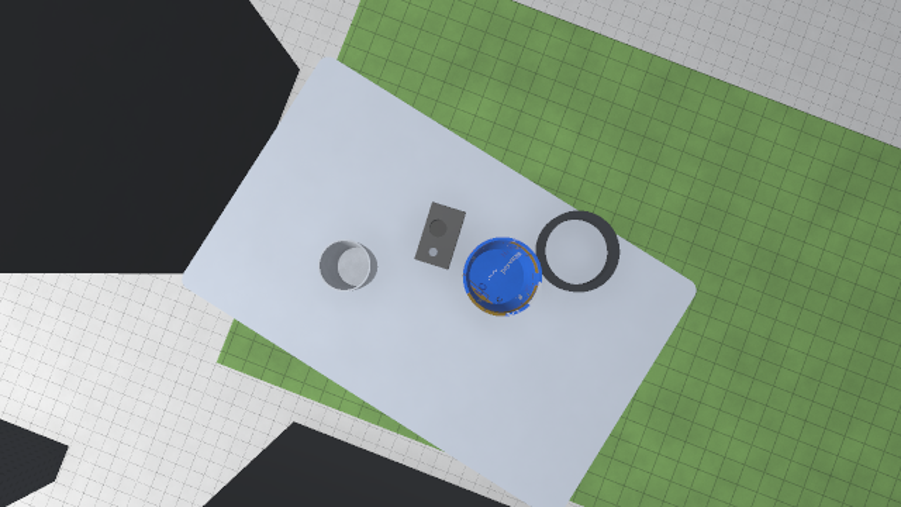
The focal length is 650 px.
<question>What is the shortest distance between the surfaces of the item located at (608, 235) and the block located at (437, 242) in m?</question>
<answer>0.089 m</answer>
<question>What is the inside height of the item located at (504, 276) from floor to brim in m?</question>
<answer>0.087 m</answer>
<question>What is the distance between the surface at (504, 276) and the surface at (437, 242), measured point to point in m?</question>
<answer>0.095 m</answer>
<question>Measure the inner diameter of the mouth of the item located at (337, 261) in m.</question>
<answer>0.051 m</answer>
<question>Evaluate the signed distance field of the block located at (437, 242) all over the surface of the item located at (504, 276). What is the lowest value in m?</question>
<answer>0.016 m</answer>
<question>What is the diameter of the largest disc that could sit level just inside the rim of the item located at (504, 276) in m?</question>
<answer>0.076 m</answer>
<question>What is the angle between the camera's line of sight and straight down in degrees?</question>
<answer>2°</answer>
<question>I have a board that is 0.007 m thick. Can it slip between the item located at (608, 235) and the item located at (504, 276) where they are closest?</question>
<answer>yes</answer>
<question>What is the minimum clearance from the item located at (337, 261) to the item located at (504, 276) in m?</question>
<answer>0.096 m</answer>
